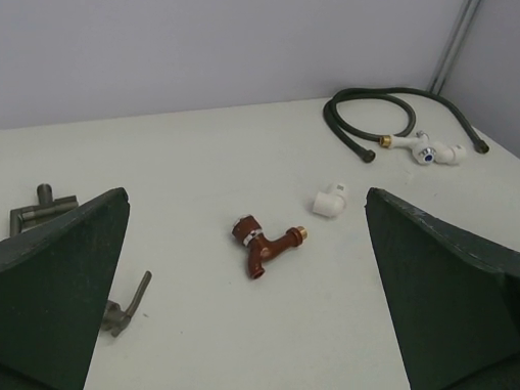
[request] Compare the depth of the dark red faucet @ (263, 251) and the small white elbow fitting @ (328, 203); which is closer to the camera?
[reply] the dark red faucet
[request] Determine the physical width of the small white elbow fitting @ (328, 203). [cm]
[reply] 4.8cm
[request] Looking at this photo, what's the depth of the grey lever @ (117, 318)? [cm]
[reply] 42.4cm
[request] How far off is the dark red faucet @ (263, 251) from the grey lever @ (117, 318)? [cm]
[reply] 19.5cm
